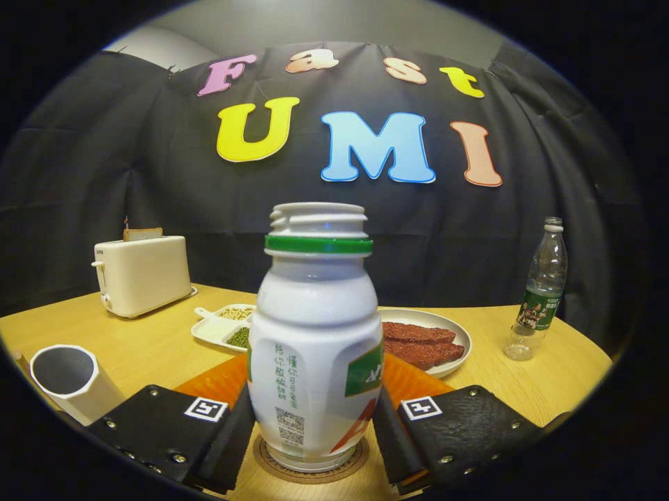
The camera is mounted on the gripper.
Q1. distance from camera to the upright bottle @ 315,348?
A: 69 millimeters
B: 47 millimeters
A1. A

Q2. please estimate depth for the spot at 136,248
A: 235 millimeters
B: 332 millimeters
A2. B

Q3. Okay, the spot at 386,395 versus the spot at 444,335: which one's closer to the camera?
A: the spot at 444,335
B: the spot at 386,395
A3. B

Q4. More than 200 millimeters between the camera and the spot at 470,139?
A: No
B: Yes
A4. B

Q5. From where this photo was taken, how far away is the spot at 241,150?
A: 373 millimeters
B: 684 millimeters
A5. B

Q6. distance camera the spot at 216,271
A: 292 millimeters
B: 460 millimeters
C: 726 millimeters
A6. C

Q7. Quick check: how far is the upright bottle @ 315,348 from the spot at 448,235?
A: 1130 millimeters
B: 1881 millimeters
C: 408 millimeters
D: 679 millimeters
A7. D

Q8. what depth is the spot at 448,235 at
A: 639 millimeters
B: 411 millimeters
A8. A

